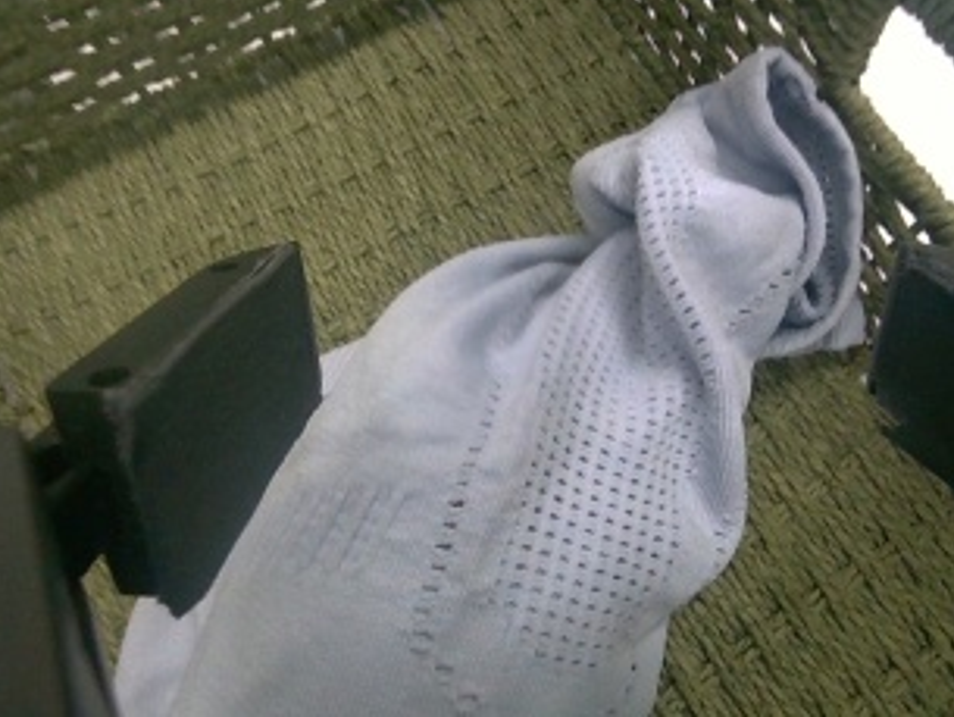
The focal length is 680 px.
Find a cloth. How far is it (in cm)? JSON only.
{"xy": [558, 483], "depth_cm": 13.4}
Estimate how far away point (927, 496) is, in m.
0.207
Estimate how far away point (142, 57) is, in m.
0.229
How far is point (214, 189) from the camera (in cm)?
23.5
